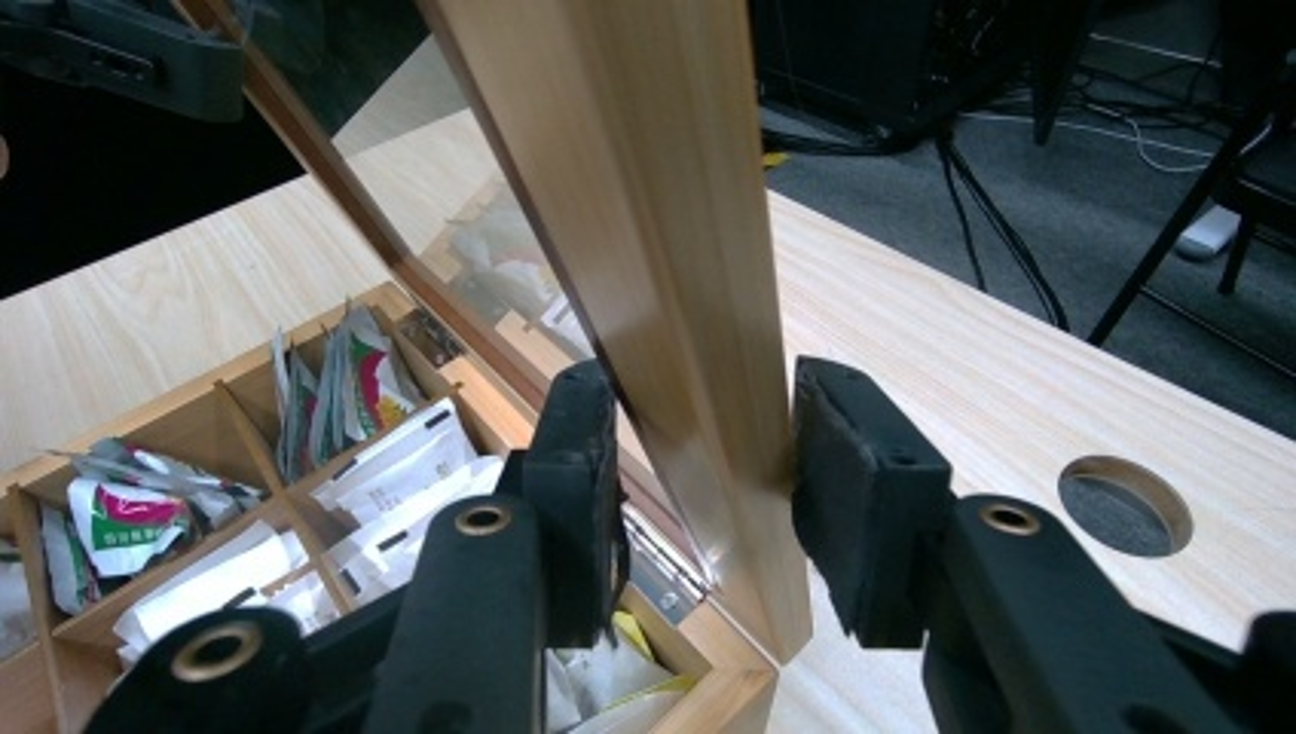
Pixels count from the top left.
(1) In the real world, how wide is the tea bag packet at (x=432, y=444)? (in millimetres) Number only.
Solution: 22
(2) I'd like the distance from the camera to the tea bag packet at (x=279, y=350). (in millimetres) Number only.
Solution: 254
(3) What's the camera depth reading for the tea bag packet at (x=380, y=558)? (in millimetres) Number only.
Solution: 215
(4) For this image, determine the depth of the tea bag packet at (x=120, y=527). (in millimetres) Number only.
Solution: 227
